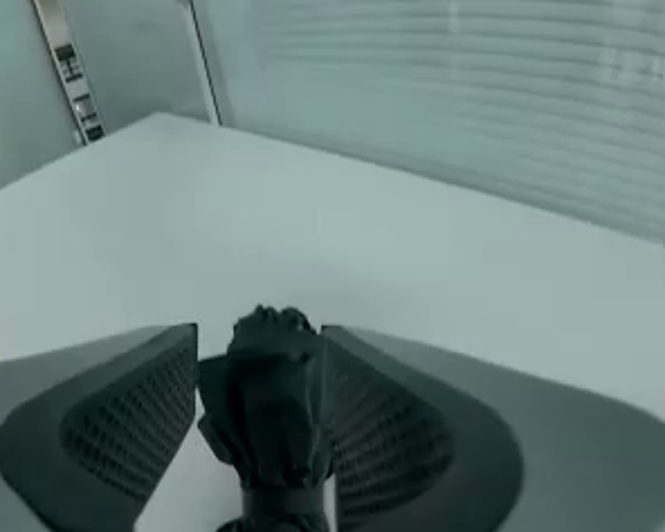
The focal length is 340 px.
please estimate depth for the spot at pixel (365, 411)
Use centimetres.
10.5 cm
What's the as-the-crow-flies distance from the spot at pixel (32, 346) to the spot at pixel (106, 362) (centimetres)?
40.1 cm
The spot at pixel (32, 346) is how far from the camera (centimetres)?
32.8 cm
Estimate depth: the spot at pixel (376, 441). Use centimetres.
10.2 cm
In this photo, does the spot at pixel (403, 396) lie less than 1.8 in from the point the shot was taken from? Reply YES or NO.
NO
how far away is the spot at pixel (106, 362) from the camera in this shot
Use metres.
0.076 m
